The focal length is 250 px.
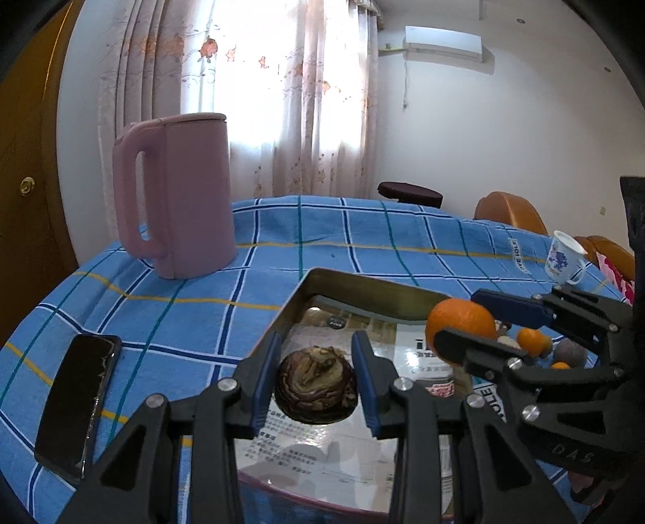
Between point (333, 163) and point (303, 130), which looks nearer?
point (303, 130)

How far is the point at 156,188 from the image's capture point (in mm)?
239

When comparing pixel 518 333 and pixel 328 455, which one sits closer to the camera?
pixel 328 455

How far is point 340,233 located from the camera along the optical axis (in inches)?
15.99

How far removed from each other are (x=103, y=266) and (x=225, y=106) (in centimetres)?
93.3

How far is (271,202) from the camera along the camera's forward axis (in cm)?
42.8

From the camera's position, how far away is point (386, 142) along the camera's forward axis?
2255 millimetres

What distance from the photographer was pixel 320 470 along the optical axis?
11.9cm

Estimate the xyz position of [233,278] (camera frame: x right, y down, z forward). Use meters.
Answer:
(-0.105, 0.003, 0.305)

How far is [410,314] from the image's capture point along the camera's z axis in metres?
0.241

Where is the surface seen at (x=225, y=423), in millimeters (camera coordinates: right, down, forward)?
(-27, 44, 60)

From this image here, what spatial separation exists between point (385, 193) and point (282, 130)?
3.678 feet

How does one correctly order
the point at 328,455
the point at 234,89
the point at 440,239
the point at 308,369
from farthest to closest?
the point at 234,89 > the point at 440,239 > the point at 328,455 > the point at 308,369

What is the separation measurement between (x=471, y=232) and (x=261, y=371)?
1.581 feet

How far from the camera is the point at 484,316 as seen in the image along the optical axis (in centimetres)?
11.7

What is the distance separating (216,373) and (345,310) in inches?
5.64

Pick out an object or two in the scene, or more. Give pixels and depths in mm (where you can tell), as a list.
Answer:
- blue checked tablecloth (363, 238): 405 mm
- white mug (562, 258)
- orange (460, 319): 118 mm
- dark purple mangosteen (317, 385): 94 mm
- dark fruit (571, 351)
- pink kettle (177, 194): 252 mm

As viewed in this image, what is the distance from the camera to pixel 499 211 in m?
1.258
